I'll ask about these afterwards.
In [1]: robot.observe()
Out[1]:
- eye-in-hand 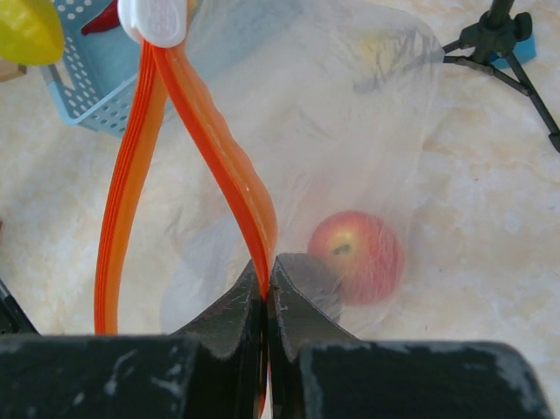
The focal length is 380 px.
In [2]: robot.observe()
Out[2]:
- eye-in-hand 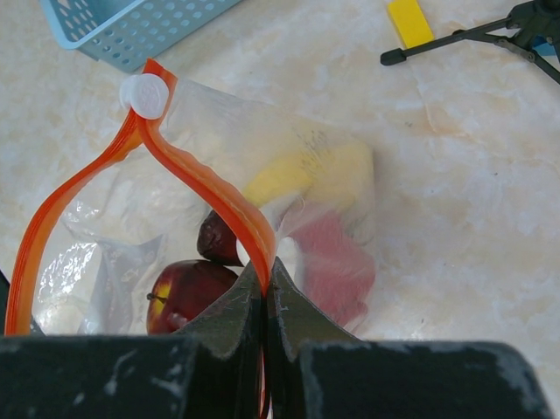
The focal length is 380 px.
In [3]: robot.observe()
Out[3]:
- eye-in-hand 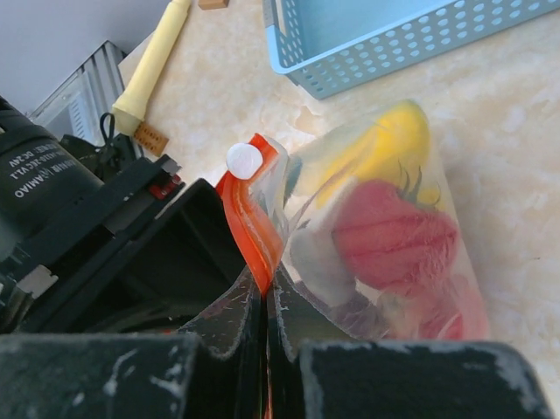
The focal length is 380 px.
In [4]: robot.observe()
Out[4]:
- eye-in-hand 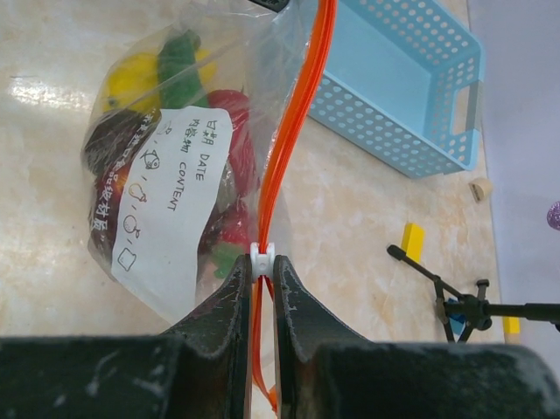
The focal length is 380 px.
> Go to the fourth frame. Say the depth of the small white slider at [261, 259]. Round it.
5 inches
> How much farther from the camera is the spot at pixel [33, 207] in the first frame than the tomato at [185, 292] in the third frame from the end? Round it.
10 inches
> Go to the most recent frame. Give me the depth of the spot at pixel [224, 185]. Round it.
7 inches
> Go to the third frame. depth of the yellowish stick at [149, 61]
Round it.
23 inches
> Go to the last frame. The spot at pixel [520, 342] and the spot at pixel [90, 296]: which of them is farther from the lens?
the spot at pixel [520, 342]
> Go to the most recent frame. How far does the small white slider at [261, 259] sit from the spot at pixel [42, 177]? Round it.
10 inches
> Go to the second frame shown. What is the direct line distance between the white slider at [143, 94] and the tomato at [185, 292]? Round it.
6 inches
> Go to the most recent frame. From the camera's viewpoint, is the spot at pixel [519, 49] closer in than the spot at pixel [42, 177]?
no
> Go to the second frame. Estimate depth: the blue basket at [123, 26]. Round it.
13 inches
